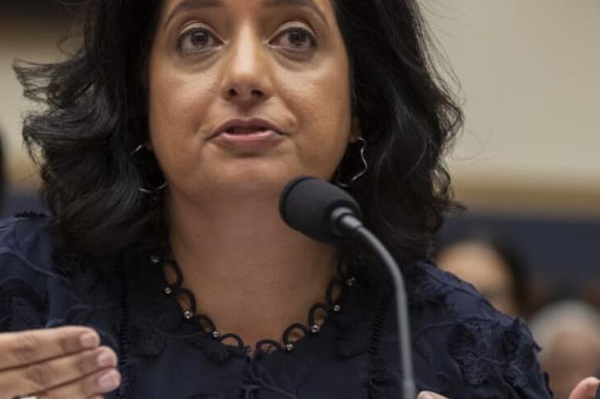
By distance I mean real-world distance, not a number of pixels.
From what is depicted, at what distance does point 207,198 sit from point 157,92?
21 centimetres

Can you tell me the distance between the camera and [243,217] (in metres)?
5.16

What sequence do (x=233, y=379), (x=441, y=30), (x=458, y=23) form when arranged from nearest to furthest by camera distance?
1. (x=233, y=379)
2. (x=441, y=30)
3. (x=458, y=23)

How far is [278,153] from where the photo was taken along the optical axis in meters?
4.98

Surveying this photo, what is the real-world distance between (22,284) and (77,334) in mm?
1313

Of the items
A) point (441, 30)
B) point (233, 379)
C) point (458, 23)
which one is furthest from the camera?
point (458, 23)

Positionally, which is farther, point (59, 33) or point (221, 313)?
point (59, 33)

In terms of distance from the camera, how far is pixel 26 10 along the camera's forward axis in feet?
41.8

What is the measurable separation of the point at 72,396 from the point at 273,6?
1.37m

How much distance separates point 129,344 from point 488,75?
8.10m

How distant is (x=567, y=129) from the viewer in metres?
13.2

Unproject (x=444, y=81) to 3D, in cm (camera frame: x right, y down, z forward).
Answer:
(24, -20, 580)

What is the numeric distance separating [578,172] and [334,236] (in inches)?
347

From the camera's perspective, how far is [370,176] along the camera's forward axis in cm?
551

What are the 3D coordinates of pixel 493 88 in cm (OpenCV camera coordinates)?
(74, -42, 1314)

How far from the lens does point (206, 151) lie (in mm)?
4990

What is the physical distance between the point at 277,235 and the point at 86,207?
0.30 metres

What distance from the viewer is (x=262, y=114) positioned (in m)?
4.96

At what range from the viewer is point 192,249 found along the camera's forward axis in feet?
17.5

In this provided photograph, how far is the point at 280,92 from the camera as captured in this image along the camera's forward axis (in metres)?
5.01

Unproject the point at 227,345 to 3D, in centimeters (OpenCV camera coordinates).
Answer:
(-11, 22, 518)

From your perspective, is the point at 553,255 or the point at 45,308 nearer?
the point at 45,308

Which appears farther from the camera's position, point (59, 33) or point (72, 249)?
point (59, 33)
